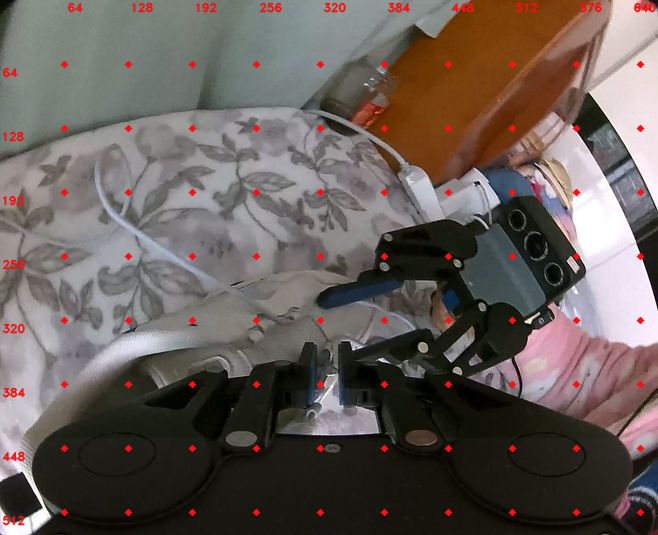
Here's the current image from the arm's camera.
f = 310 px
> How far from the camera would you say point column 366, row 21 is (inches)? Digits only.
9.5
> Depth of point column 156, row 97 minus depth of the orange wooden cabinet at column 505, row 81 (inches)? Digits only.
-2.8
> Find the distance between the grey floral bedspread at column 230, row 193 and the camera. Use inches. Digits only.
10.3
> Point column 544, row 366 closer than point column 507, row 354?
No
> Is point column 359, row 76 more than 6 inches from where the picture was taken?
Yes
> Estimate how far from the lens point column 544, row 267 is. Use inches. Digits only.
7.8
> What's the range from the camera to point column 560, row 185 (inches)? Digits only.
43.2
